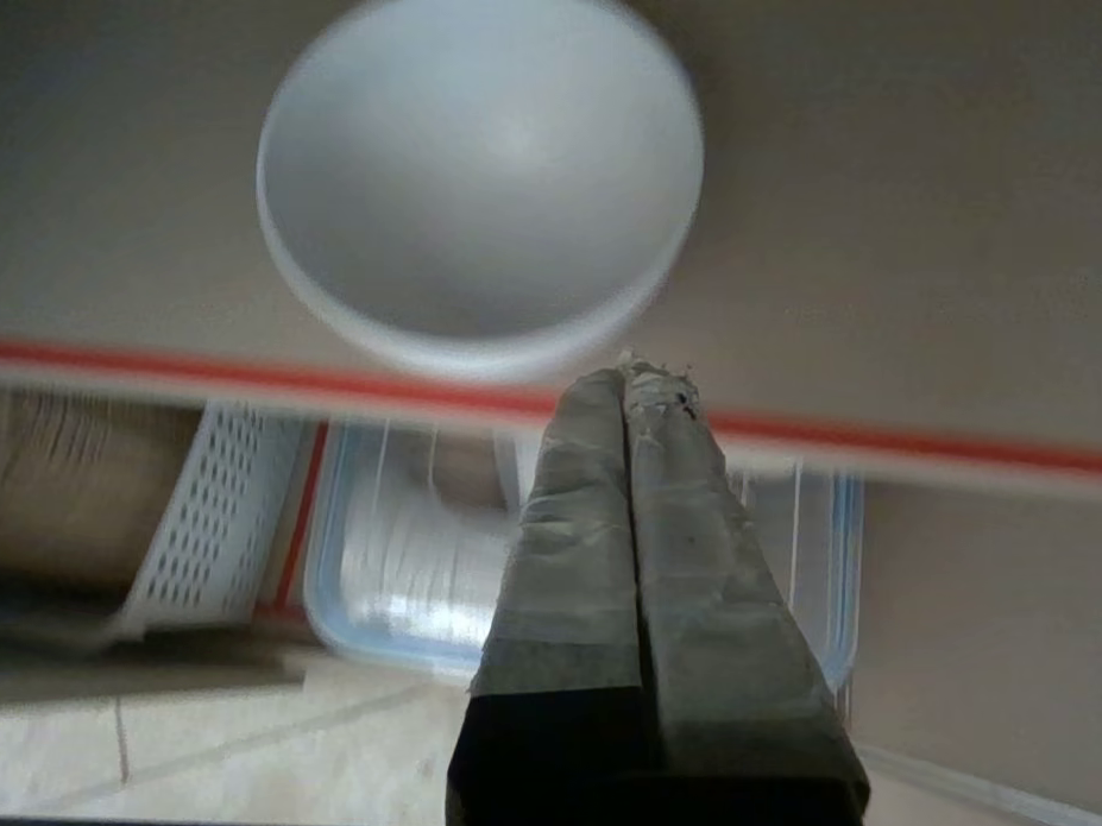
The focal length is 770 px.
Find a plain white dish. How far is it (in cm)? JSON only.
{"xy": [478, 180], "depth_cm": 25.7}
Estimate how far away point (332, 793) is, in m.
0.678
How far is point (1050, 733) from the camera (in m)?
0.270
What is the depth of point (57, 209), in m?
0.273
